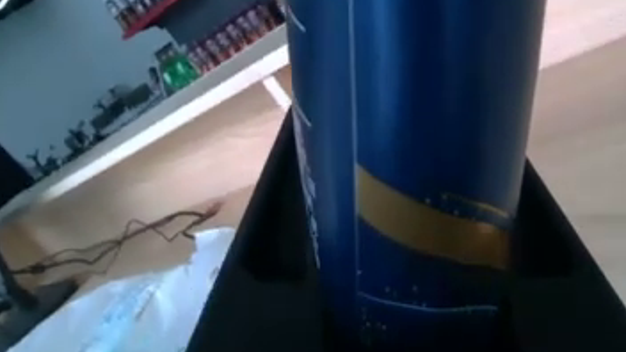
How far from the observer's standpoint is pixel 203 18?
2.855m

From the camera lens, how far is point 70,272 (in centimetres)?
114.7

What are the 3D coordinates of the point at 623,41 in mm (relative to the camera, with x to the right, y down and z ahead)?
(262, -113, 466)

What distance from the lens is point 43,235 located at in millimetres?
1332

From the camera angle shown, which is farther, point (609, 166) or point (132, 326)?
point (132, 326)

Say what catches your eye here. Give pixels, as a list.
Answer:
- tube (422, 38)

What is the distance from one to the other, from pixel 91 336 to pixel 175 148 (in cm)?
39.8

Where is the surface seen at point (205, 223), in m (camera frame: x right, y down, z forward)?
(-0.152, 0.065, 0.849)

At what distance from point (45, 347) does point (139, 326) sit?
0.379ft

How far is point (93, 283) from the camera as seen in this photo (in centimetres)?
99.8

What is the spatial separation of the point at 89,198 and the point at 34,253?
0.378 metres

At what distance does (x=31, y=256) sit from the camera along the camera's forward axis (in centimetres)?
140.0

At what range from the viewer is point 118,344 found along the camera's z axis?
1.653ft

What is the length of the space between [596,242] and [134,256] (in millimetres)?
778

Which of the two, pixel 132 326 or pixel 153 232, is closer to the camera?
pixel 132 326

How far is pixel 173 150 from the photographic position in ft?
2.913

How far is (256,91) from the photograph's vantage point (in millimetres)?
722
